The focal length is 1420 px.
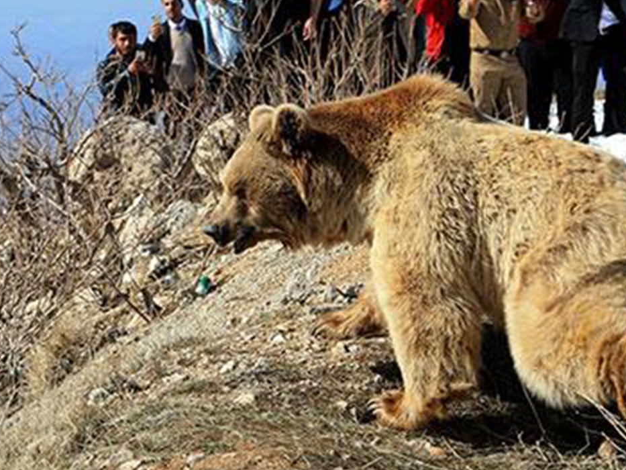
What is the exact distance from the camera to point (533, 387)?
6.22m

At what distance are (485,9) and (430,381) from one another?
24.1 feet

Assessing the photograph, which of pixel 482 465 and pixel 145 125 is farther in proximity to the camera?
pixel 145 125

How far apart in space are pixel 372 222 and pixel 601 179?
1181mm

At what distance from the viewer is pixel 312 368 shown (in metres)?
7.49

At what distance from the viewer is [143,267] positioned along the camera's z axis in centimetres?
1381

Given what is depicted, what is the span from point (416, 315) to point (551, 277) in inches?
26.3

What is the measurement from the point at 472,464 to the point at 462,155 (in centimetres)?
148

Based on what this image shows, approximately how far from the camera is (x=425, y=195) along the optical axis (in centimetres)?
675

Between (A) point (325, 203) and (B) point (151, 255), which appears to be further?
(B) point (151, 255)

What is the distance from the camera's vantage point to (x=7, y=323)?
1087 cm

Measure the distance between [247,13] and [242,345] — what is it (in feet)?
23.1

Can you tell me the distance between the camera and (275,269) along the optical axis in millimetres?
11460

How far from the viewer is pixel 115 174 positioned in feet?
44.2

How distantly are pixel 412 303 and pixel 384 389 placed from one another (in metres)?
0.86

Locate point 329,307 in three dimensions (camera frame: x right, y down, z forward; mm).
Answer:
(97, 433, 8522)

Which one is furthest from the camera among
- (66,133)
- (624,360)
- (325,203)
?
(66,133)

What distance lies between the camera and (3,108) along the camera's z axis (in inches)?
515

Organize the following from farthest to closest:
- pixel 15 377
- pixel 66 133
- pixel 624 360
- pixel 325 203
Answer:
1. pixel 66 133
2. pixel 15 377
3. pixel 325 203
4. pixel 624 360

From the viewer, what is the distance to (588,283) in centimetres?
612

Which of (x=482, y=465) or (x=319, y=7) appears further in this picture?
(x=319, y=7)

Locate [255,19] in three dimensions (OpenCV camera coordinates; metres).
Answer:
(-0.58, -2.17, 14.25)

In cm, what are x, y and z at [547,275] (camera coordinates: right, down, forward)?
(104, 18, 625)
